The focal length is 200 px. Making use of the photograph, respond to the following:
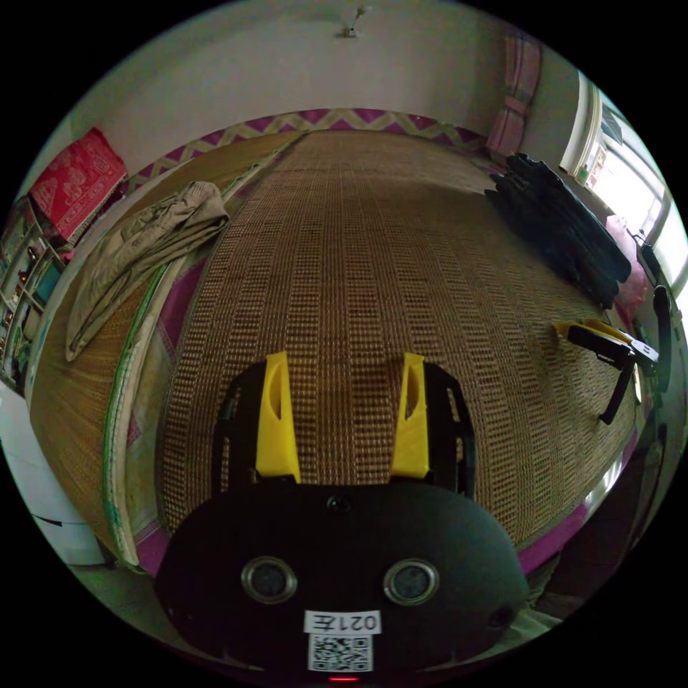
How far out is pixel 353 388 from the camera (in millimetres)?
120

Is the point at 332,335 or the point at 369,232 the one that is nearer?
the point at 332,335

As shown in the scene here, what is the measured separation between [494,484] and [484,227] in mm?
318

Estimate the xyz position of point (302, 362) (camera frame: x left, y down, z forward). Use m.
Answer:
(0.030, 0.007, 0.126)

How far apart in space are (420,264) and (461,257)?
0.059 metres

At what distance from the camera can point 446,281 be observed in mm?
165

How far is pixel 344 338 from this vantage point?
0.134m

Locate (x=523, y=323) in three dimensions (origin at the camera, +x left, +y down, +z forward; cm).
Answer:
(-17.0, -2.6, 15.2)

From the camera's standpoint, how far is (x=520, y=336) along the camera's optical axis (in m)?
0.145

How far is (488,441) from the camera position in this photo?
0.356ft

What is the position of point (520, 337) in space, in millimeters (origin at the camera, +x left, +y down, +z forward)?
(-157, -11, 145)

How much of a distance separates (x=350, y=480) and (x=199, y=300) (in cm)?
18.4

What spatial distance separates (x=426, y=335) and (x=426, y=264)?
7.9cm

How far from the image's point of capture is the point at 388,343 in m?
0.135

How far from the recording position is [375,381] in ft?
0.404

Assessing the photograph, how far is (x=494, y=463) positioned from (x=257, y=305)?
0.675 ft

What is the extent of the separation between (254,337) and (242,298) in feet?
0.134

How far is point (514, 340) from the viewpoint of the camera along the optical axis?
0.470 feet

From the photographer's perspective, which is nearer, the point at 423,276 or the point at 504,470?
the point at 504,470

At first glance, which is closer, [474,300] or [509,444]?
[509,444]

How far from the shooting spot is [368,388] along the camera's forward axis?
121 mm
